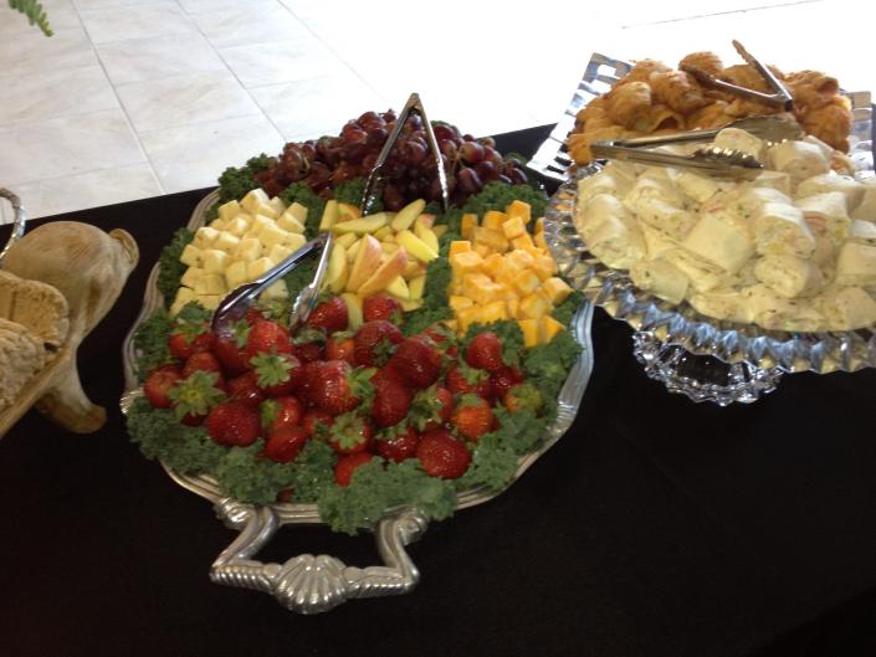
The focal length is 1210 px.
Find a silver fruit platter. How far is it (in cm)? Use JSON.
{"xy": [389, 532], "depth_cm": 102.0}
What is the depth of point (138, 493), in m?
1.092
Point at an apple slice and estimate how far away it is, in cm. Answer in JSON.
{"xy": [364, 262], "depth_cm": 124.4}
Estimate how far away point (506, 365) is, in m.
1.136
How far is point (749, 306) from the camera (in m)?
1.021
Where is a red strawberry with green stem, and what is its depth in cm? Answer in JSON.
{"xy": [232, 424], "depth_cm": 107.2}
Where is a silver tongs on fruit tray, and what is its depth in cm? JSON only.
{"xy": [271, 277], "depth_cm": 120.1}
